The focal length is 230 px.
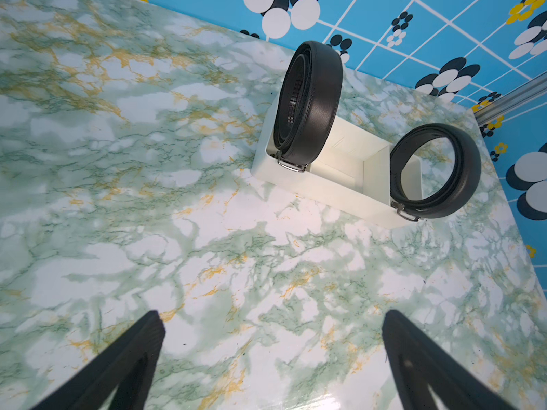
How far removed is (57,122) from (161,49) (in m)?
0.185

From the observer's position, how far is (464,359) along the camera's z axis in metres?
0.433

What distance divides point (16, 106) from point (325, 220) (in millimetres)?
441

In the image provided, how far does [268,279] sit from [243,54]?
1.263 ft

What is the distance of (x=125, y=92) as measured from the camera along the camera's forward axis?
318mm

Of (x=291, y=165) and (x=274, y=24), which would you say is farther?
(x=274, y=24)

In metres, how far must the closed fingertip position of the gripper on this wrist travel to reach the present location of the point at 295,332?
0.259

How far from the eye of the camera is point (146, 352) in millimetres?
88

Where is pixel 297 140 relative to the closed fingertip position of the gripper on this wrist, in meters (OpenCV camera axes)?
(0.029, -0.113, 0.154)

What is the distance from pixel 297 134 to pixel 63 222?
0.279 m

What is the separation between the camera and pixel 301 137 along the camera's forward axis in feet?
0.820

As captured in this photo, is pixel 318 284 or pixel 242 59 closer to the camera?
pixel 318 284

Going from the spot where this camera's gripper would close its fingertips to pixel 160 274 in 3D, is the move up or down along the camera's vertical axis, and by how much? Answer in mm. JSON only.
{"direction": "down", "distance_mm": 33}

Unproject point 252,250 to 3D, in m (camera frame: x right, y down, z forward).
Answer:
(-0.030, 0.060, 0.333)

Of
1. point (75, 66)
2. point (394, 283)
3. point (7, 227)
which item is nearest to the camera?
point (7, 227)

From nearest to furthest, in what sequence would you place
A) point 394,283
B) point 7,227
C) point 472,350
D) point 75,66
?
1. point 7,227
2. point 75,66
3. point 394,283
4. point 472,350

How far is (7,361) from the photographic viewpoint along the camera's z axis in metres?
0.213

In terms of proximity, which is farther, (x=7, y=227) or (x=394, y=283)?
(x=394, y=283)

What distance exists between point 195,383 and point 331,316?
0.198 meters

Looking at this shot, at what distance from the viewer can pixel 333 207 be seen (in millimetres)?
408

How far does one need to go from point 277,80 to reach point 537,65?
27.04 inches

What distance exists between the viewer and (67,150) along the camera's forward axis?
0.894 ft

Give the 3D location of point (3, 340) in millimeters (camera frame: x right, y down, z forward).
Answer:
(-252, 118, 215)

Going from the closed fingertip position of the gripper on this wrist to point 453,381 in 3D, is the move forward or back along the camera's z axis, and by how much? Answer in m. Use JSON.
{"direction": "back", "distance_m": 0.033}

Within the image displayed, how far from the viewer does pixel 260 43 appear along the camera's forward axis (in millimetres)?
454

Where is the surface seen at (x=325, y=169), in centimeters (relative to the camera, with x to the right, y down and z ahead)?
(9.7, -6.2, 42.5)

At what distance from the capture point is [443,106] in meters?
0.665
